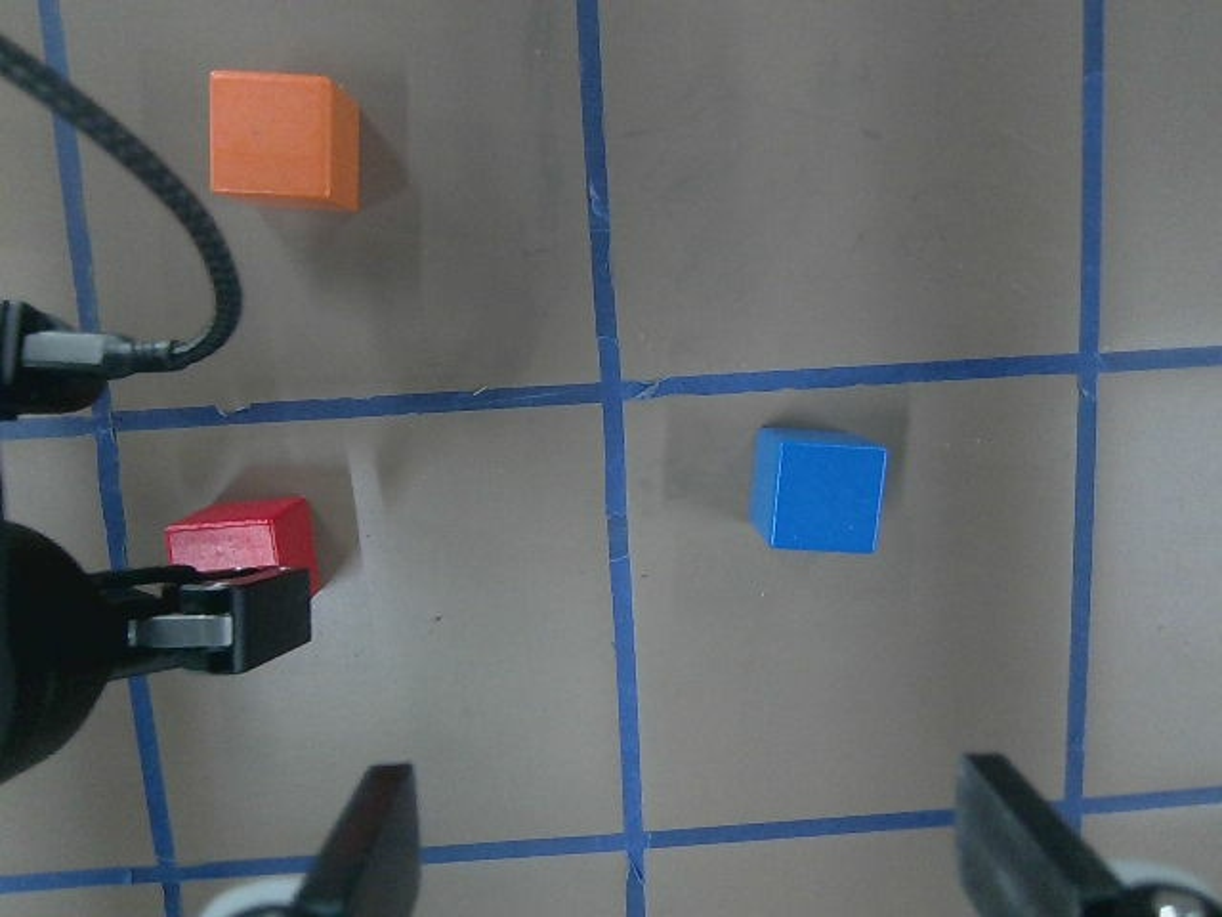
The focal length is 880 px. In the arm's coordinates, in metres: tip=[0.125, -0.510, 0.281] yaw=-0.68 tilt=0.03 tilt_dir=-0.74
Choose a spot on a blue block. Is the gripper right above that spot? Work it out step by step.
Blue block: pixel (816, 495)
Spot straight below the gripper: (626, 522)
Error right in the image ≈ 0.082 m
Error up in the image ≈ 0.019 m
Image right, in the arm's axes = (cos(yaw), sin(yaw)) = (cos(-0.68), sin(-0.68)) = (0.778, -0.629)
Image up, in the arm's axes = (-sin(yaw), cos(yaw)) = (0.629, 0.778)
Move = error right * image right + error up * image up = 0.082 * (0.778, -0.629) + 0.019 * (0.629, 0.778) = (0.076, -0.037) m
Target = tip + move = (0.125, -0.510) + (0.076, -0.037) = (0.201, -0.547) m
Length of the move = sqrt(0.076^2 + (-0.037)^2) = 0.085 m
Lined up (within 0.02 m)? 0.085 >= 0.02, so no
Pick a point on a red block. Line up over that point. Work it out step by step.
Red block: pixel (264, 533)
Spot straight below the gripper: (626, 522)
Error right in the image ≈ -0.159 m
Error up in the image ≈ 0.008 m
Image right, in the arm's axes = (cos(yaw), sin(yaw)) = (cos(-0.68), sin(-0.68)) = (0.778, -0.629)
Image up, in the arm's axes = (-sin(yaw), cos(yaw)) = (0.629, 0.778)
Move = error right * image right + error up * image up = -0.159 * (0.778, -0.629) + 0.008 * (0.629, 0.778) = (-0.119, 0.106) m
Target = tip + move = (0.125, -0.510) + (-0.119, 0.106) = (0.006, -0.404) m
Length of the move = sqrt((-0.119)^2 + 0.106^2) = 0.159 m
Lined up before moving (within 0.02 m)? 0.159 >= 0.02, so no
